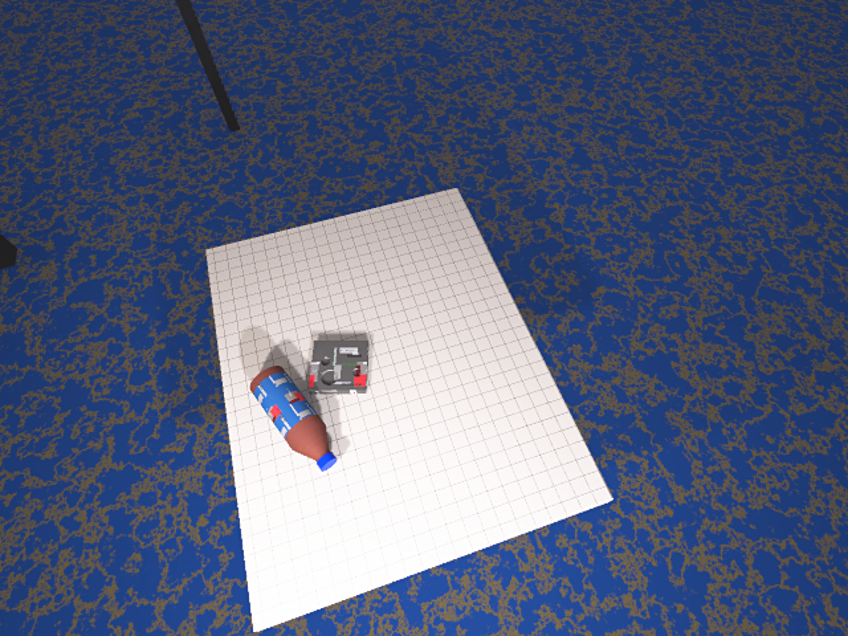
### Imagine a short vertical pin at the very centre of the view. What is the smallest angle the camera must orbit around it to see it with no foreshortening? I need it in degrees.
59 deg

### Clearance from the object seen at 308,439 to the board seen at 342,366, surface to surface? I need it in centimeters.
1.4 cm

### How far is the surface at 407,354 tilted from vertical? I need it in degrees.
90 deg

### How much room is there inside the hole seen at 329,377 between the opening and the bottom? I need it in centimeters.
0.6 cm

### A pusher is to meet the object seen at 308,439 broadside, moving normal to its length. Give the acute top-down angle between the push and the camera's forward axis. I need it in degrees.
50 deg

